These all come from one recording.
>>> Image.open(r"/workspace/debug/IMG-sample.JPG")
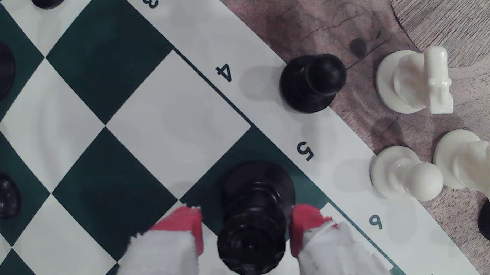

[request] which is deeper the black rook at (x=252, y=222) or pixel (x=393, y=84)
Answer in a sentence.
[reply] Pixel (x=393, y=84) is further away.
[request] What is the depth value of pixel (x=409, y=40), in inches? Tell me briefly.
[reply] 5.6 in or so.
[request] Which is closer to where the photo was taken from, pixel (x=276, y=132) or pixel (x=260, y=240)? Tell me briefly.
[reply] Looks like pixel (x=260, y=240).
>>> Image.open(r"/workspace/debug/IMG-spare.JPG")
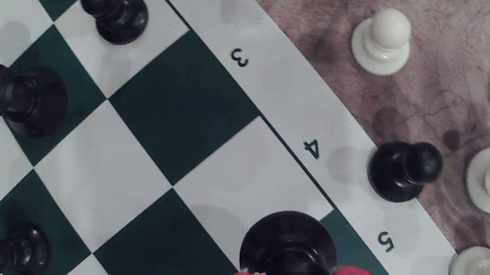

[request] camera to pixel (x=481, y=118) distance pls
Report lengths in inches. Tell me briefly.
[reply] Maybe 7.0 in.
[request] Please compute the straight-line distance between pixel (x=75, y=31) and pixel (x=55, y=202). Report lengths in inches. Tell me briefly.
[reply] Close to 2.4 in.
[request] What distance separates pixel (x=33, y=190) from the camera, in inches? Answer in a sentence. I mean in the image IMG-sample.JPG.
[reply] I'd estimate 6.2 in.
